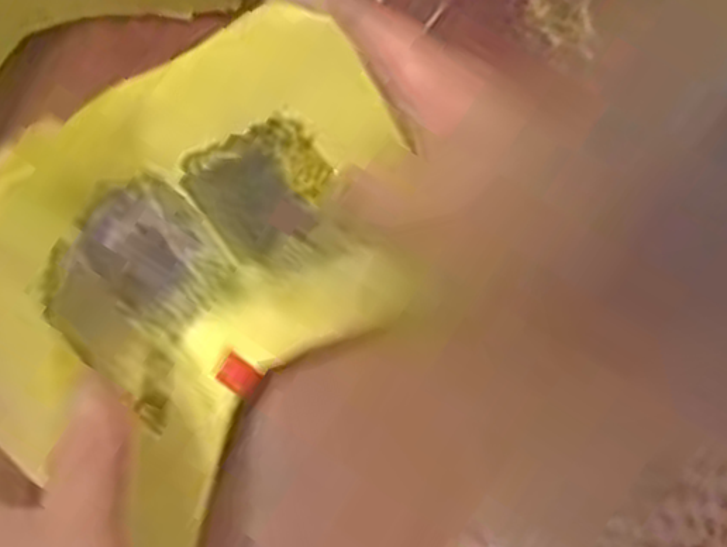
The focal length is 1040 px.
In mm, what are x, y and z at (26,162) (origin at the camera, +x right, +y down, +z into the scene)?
(-115, -38, 347)

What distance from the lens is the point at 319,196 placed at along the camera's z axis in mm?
375

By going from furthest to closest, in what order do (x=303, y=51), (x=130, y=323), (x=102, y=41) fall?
(x=102, y=41) → (x=130, y=323) → (x=303, y=51)

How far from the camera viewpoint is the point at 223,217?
14.98 inches

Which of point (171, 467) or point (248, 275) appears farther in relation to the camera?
point (248, 275)

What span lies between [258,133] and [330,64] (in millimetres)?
34

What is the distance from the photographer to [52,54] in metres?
0.467

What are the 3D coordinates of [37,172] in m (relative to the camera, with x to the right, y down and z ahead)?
(-0.111, -0.034, 0.349)

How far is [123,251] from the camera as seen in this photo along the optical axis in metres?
0.386

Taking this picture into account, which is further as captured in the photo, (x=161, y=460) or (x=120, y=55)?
(x=120, y=55)

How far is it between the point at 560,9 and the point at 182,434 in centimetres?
26.8

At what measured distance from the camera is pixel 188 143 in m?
0.357

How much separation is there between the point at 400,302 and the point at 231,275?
0.222 ft

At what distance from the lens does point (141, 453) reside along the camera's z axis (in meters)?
0.353

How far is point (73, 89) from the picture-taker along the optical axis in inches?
18.62

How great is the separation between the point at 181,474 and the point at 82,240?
0.297 ft

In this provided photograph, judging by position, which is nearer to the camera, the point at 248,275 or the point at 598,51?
the point at 248,275

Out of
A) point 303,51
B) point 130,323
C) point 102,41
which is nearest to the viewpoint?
point 303,51

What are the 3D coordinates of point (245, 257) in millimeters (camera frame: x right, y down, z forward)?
(-45, -6, 394)

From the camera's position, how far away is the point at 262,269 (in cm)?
40.2

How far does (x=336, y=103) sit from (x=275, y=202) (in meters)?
0.047

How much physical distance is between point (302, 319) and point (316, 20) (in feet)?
0.418

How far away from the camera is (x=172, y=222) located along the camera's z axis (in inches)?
15.13
